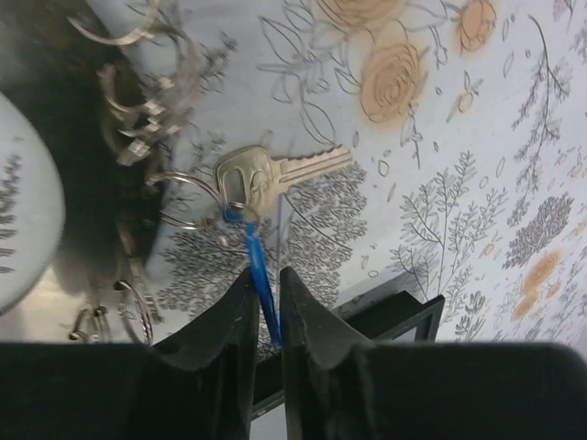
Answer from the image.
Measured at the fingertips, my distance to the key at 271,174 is 38 mm.
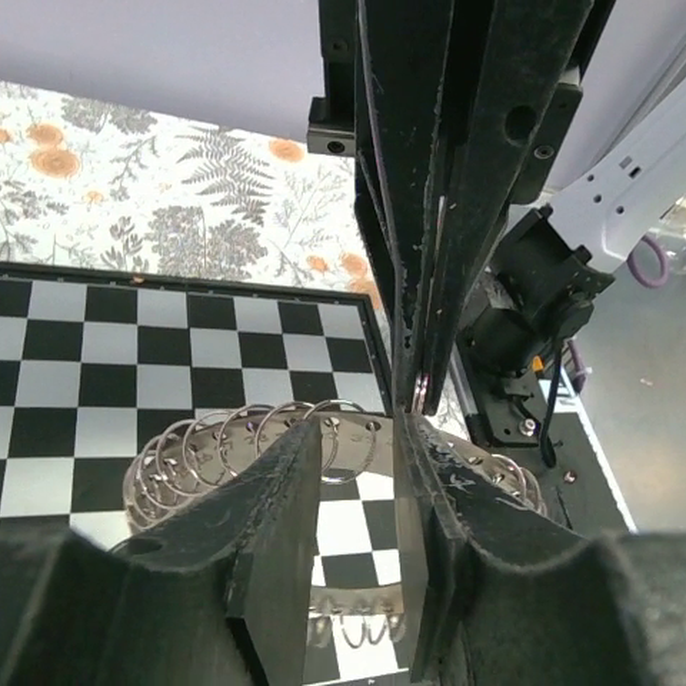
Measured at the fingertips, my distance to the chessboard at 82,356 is 320 mm.
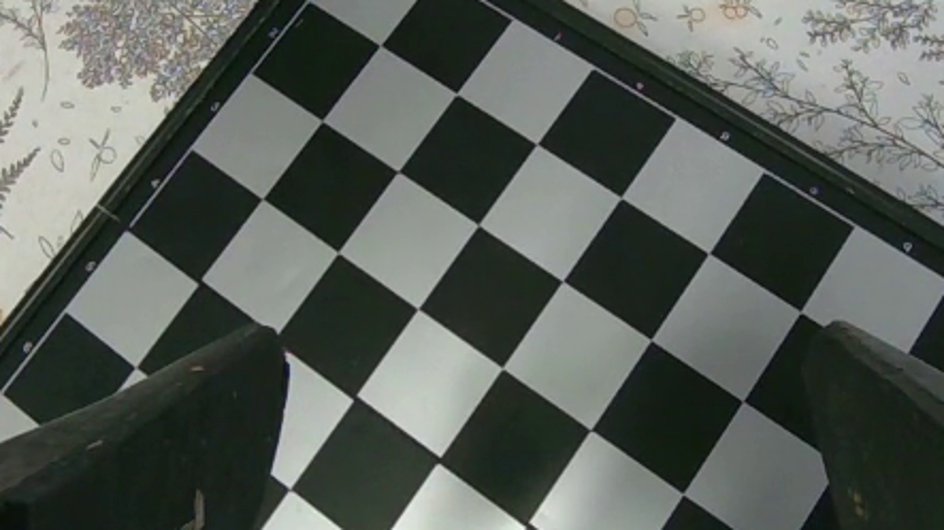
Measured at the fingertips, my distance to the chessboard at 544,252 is 168 mm.
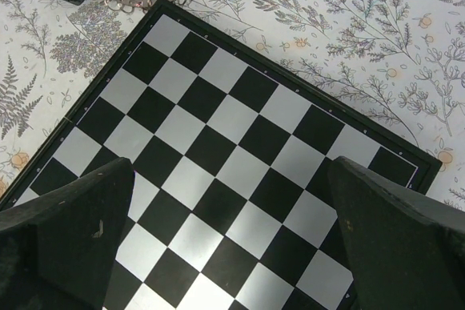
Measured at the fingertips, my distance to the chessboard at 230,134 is 171 mm.
